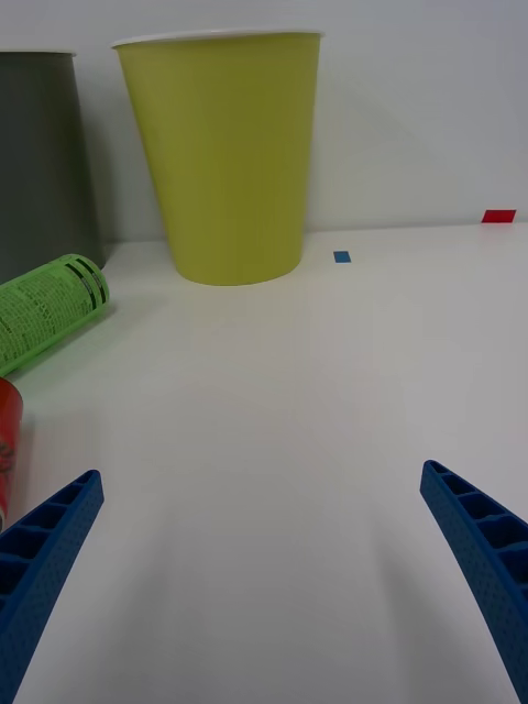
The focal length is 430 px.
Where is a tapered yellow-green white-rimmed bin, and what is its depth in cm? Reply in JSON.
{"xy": [226, 143], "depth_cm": 39.4}
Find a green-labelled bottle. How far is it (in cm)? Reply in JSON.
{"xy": [32, 314], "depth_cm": 34.8}
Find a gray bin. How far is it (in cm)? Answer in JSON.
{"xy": [46, 196], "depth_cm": 45.2}
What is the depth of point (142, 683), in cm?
17.0
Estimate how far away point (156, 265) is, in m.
0.55
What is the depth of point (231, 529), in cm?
22.5
